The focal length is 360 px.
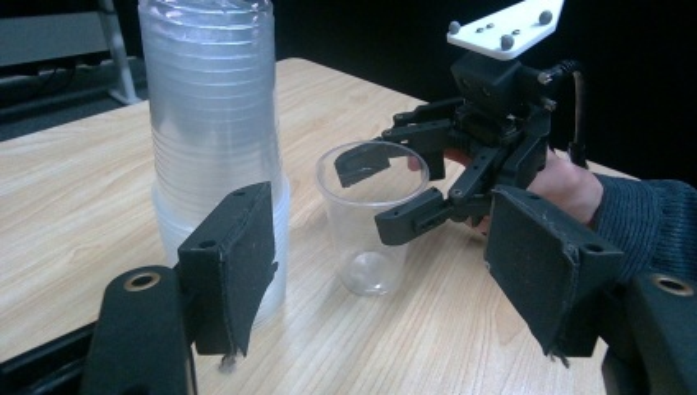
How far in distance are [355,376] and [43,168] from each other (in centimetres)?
33.3

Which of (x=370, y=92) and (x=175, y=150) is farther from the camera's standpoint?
(x=370, y=92)

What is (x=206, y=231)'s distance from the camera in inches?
3.03

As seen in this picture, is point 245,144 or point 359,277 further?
point 359,277

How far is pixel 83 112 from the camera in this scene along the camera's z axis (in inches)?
59.55

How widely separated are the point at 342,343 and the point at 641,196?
238mm

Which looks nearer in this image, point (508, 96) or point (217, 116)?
point (217, 116)

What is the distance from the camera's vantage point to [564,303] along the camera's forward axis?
0.07 metres

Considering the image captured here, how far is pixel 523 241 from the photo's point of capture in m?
0.09

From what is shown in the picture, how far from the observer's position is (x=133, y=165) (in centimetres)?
34.8

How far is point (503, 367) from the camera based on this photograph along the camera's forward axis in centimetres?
23.2

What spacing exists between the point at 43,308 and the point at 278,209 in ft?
0.55

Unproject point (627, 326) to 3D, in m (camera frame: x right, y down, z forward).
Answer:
(0.050, 0.023, 0.064)

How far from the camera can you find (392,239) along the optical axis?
0.20 m

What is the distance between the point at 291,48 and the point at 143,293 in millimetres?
1445

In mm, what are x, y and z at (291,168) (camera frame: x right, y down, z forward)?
(-61, -31, 381)

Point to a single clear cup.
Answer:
(370, 254)

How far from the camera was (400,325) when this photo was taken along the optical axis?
0.25m
